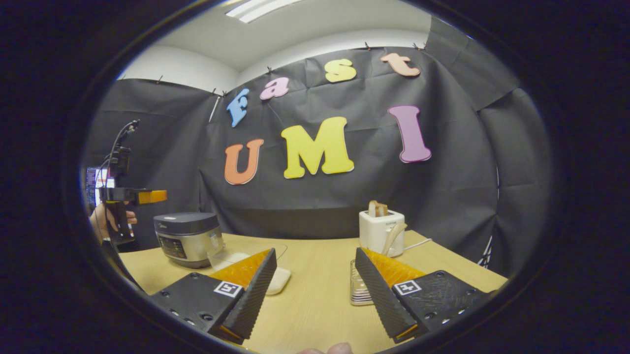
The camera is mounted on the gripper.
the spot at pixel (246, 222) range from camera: 899 millimetres.
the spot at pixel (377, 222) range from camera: 454 millimetres.
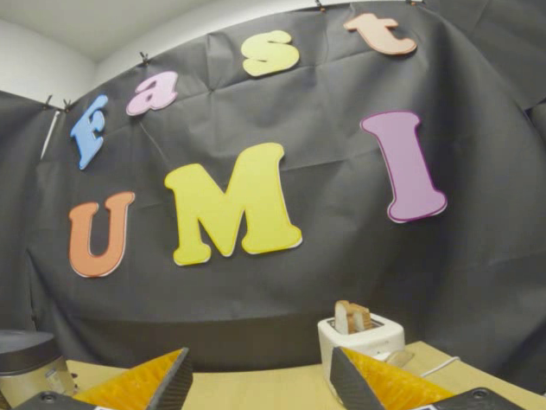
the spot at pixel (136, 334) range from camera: 681 millimetres.
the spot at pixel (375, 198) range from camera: 640 millimetres.
